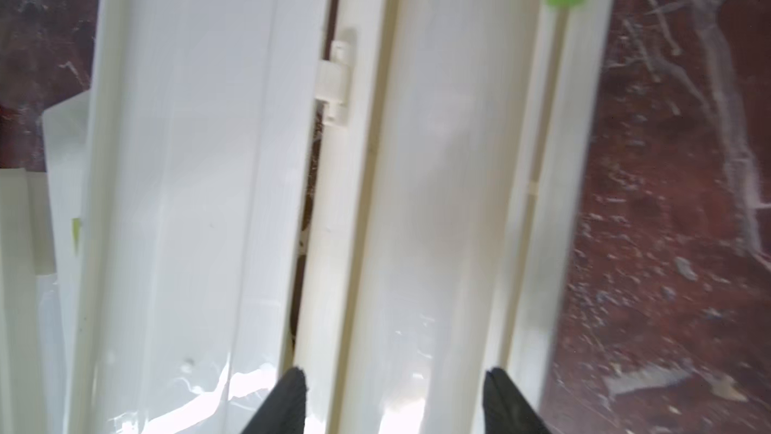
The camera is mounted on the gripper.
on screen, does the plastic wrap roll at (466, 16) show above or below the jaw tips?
Above.
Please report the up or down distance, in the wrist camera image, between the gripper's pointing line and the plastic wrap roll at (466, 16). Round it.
Up by 8cm.
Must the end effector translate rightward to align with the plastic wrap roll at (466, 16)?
Yes.
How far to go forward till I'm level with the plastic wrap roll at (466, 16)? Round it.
7cm.
